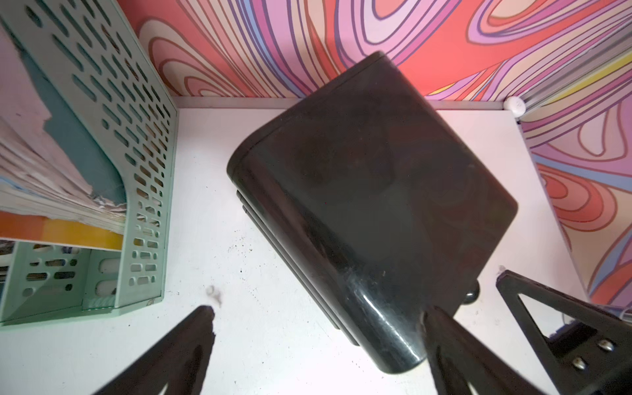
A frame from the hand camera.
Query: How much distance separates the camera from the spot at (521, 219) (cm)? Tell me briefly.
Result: Depth: 43.3 cm.
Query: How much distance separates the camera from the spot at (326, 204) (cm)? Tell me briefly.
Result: Depth: 16.3 cm.
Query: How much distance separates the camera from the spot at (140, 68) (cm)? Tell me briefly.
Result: Depth: 24.2 cm.
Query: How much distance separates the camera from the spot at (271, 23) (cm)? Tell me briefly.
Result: Depth: 29.6 cm.
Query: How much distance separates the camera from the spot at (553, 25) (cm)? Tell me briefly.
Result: Depth: 36.9 cm.
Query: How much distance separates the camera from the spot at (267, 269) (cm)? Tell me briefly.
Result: Depth: 31.2 cm.
